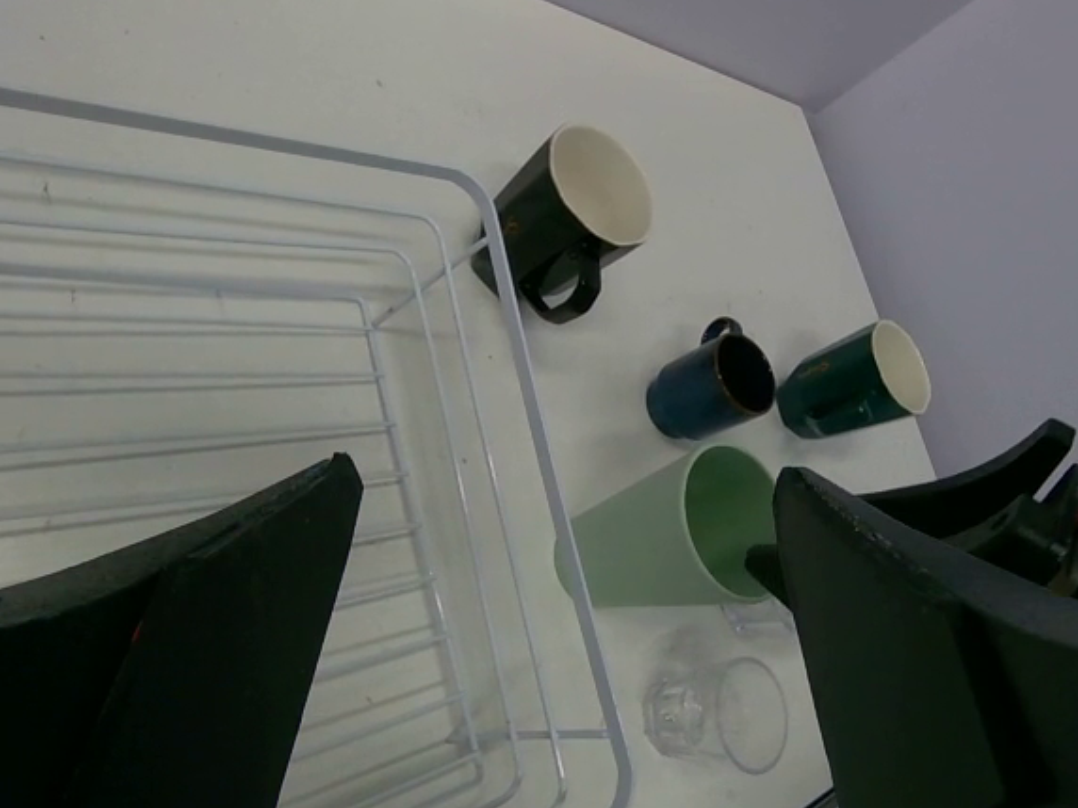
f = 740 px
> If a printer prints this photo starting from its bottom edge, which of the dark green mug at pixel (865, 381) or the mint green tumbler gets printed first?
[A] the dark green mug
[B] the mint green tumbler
B
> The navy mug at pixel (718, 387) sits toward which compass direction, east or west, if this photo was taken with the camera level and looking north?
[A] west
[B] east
B
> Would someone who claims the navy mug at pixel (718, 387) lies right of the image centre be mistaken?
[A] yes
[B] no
B
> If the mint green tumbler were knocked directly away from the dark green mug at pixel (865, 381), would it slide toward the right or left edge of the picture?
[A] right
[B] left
B
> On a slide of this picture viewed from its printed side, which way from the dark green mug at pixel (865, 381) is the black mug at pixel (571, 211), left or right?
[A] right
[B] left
B
